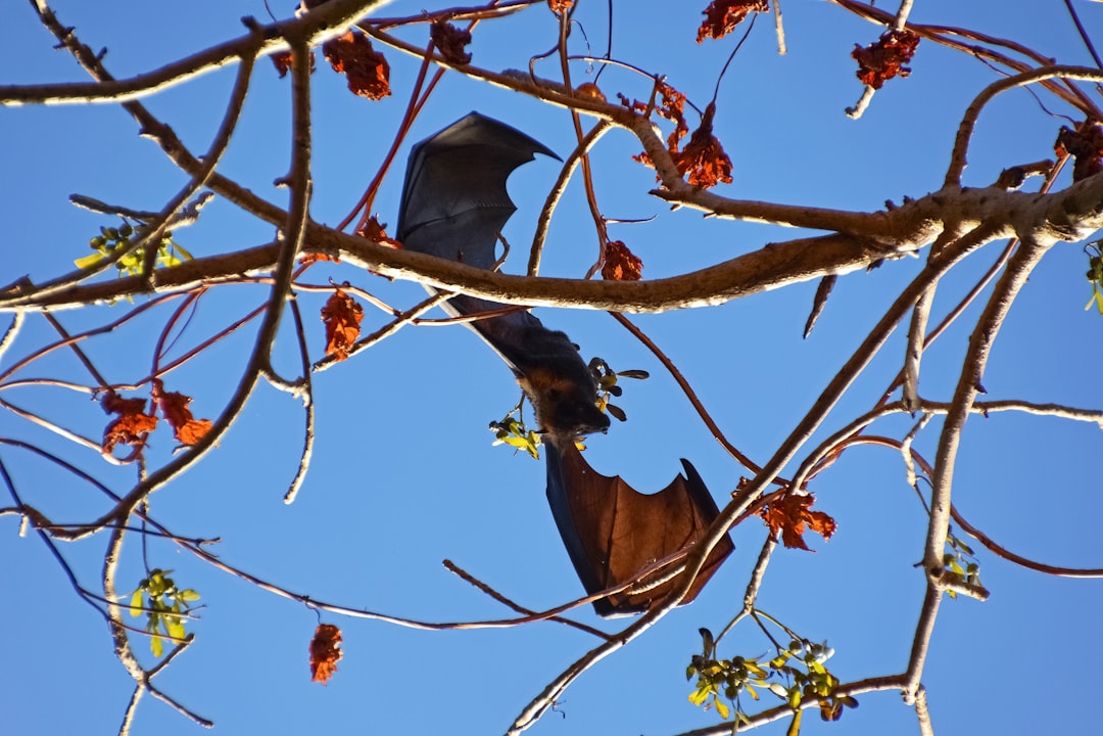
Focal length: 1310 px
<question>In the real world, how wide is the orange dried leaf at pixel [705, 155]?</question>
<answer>about 0.06 m</answer>
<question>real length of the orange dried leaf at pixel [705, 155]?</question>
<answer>about 0.09 m</answer>
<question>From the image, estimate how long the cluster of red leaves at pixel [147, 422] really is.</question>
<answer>about 0.11 m</answer>
